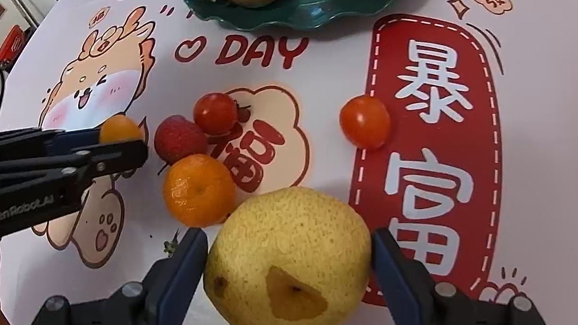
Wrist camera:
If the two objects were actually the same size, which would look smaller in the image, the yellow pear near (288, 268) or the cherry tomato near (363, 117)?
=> The cherry tomato.
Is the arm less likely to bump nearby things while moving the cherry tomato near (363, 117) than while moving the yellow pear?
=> Yes.
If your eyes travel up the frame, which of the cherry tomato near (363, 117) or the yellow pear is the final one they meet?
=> The cherry tomato.
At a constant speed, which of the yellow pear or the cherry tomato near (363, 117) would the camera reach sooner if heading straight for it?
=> The yellow pear.
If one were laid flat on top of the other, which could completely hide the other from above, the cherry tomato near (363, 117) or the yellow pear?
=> The yellow pear.
